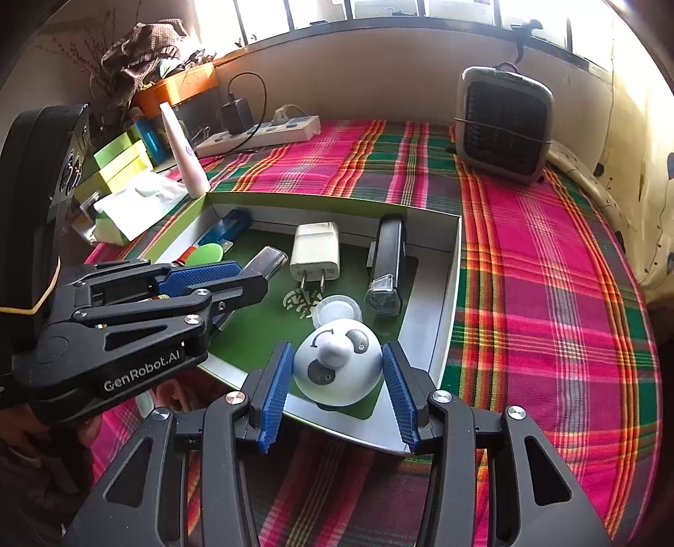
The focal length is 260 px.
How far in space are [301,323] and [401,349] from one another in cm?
7.5

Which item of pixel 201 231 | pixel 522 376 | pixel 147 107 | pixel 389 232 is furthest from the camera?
pixel 147 107

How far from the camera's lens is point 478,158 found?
0.246 metres

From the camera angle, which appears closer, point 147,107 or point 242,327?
point 242,327

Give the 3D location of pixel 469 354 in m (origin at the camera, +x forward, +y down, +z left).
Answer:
(0.134, 0.043, -0.079)

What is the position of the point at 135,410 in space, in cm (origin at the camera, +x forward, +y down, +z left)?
(13.3, 9.6, 15.0)

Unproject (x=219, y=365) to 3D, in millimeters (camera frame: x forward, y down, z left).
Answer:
(151, 54, 75)

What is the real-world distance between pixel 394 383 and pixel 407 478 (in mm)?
59

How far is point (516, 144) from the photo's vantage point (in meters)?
0.205

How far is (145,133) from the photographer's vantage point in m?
0.444

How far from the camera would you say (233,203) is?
235 mm

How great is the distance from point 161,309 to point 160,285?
4.9 centimetres

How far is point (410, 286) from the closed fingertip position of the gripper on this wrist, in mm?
72

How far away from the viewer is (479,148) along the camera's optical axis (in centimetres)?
23.7

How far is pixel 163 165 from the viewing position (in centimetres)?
50.6

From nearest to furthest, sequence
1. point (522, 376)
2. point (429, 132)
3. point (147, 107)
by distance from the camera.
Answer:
point (522, 376) < point (429, 132) < point (147, 107)

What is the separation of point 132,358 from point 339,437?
8.1cm

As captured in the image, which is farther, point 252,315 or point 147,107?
point 147,107

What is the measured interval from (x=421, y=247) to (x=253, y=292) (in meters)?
0.125

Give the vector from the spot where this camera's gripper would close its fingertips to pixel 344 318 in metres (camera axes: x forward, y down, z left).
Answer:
(0.012, -0.017, -0.004)

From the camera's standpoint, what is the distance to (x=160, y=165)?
0.510 meters

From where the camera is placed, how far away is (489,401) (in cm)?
11.4

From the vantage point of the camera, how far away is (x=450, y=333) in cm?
10.8

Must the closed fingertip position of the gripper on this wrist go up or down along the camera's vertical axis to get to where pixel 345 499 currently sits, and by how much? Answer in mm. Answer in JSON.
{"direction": "down", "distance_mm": 71}

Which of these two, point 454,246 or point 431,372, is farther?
point 454,246

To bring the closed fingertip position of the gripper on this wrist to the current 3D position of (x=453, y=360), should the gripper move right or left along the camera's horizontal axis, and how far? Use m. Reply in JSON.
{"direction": "right", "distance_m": 0.067}

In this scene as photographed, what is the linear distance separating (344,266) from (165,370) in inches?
5.46
